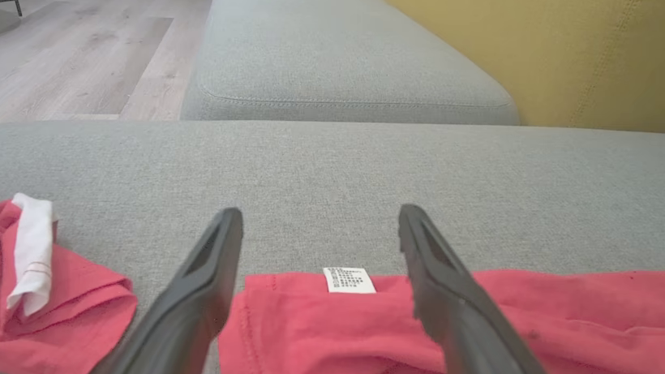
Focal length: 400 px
1. Straight-line distance, the spot at [641, 238] to the spot at [282, 195], in mm? A rough figure will do. Answer in JSON.
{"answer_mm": 276}
2. Compared with the spot at [282, 195], is the spot at [51, 13] closer to the camera? Answer in JSON.
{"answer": false}
3. What is the depth value of the spot at [610, 53], in mm? A rough figure will do. Answer in JSON.
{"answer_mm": 587}
4. Could you estimate how far the spot at [144, 339] is from the camera, in mm? A rough figure will do. Answer in JSON.
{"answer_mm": 66}
5. Tell me how far it is between the spot at [547, 174] and the spot at [216, 28]. Measure in mm. A rough figure will do. Answer in JSON.
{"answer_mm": 686}
6. How distant is the spot at [144, 339] from the spot at [51, 13], in mm? A rough figure will do. Answer in JSON.
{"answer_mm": 2584}
7. Estimate the distance between the camera and the spot at [547, 174]. Measure in mm. A rough figure will do. Answer in JSON.
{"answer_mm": 370}
